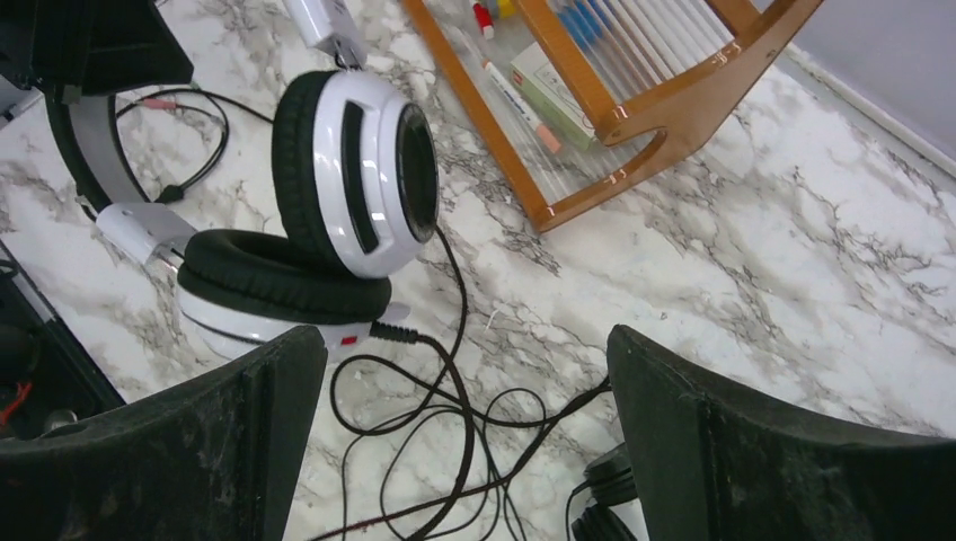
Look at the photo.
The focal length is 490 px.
What is the lateral distance, with direction, from the gripper tips to the white-and-black headphones?
a) left 3.4 inches
b) right 3.4 inches
a) left 3.4 inches

How far is the white-and-black headphones in front of your fingers, counting only the direction they point?
a) 3.3 inches
b) 1.1 inches
c) 1.9 inches
c) 1.9 inches

